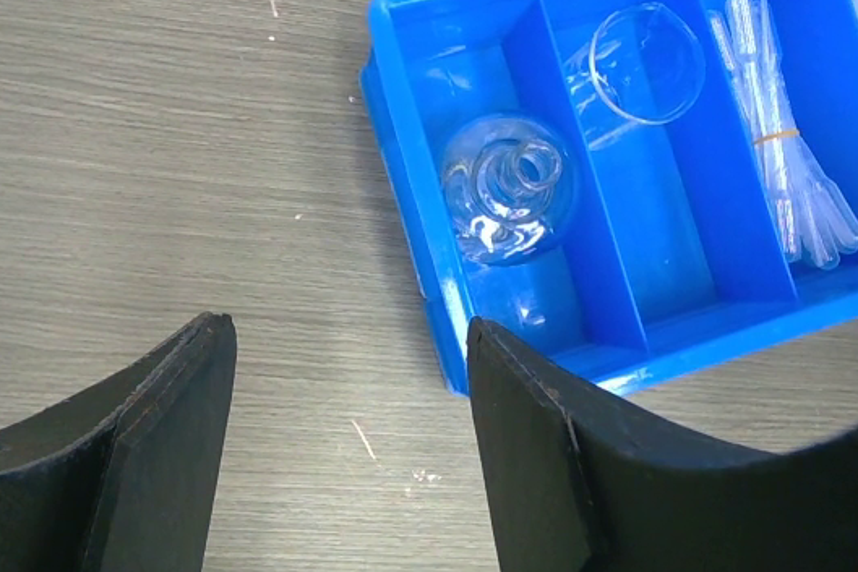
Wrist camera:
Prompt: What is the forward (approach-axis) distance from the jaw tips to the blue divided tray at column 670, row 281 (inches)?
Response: Roughly 5.4 inches.

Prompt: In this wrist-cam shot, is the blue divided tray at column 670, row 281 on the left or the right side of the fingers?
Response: Right, as far as I can tell.

